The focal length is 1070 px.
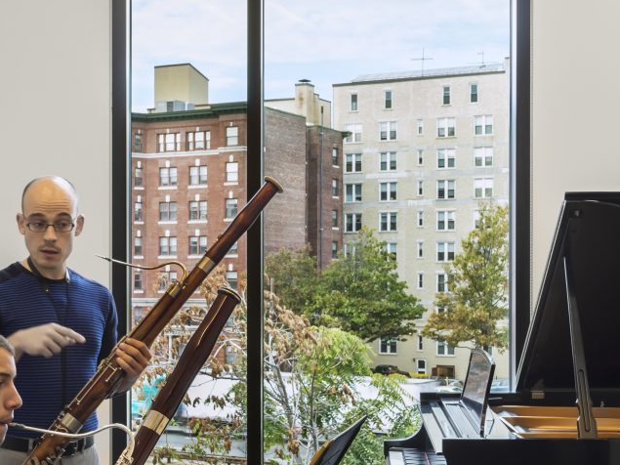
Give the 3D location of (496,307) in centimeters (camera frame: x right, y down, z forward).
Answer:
(78, 32, 451)

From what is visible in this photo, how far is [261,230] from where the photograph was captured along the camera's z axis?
450cm

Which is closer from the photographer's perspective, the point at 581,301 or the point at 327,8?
the point at 581,301

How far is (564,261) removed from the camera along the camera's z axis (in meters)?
3.44

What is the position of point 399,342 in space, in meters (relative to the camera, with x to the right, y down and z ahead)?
(0.38, 0.47, 4.52)

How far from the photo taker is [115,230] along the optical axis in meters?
4.32

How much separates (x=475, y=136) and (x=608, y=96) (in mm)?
552

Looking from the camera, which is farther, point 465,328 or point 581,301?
point 465,328

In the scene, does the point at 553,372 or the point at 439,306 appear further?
the point at 439,306

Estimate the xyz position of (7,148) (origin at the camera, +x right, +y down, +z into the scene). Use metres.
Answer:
(-1.21, -0.33, 4.27)

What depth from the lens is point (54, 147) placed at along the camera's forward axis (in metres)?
4.29

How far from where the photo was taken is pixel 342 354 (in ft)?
14.8

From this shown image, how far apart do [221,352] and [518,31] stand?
71.3 inches

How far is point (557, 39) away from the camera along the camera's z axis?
14.6 feet

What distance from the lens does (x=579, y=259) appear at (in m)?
3.46

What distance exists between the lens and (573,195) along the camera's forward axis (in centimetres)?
334

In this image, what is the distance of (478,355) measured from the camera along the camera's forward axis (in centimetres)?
353

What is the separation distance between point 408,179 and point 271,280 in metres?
0.71

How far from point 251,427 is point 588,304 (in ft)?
5.07

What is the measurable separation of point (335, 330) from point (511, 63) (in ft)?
4.38

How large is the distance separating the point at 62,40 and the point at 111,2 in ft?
0.83
